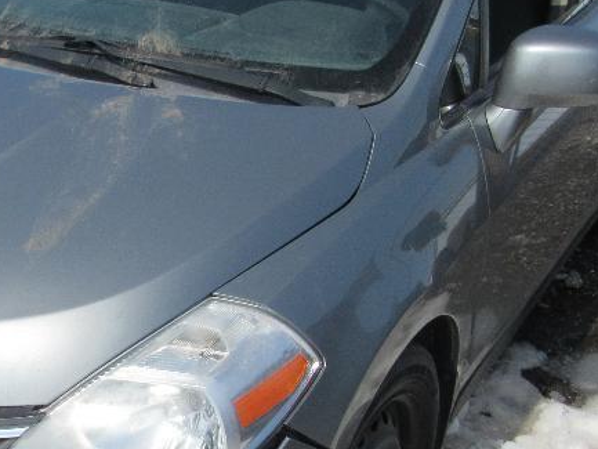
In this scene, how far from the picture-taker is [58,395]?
1624 mm

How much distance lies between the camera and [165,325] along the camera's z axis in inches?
67.5

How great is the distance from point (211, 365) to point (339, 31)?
3.47ft

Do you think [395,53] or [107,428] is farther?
[395,53]

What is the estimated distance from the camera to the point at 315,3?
257cm

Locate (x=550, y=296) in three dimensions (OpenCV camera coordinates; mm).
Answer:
(987, 291, 4344)

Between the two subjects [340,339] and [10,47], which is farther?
[10,47]

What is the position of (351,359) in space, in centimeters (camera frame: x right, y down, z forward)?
(9, 24, 190)

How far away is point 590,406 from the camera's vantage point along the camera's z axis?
3.51 m

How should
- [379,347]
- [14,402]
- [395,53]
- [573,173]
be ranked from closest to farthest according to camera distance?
[14,402] < [379,347] < [395,53] < [573,173]

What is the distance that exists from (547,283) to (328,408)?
1859 millimetres

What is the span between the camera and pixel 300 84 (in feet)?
7.70

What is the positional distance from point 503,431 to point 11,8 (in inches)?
75.1

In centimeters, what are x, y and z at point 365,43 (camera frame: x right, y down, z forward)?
(14, -41, 244)

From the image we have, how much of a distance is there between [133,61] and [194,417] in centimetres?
104

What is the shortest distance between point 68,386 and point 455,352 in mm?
1156

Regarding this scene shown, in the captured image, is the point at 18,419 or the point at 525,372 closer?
the point at 18,419

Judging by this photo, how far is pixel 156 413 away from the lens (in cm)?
167

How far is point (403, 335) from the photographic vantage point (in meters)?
2.10

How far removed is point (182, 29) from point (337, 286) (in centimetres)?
92

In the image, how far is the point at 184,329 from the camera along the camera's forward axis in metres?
1.73

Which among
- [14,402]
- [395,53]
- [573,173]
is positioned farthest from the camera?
[573,173]

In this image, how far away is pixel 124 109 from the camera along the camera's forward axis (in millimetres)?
2225
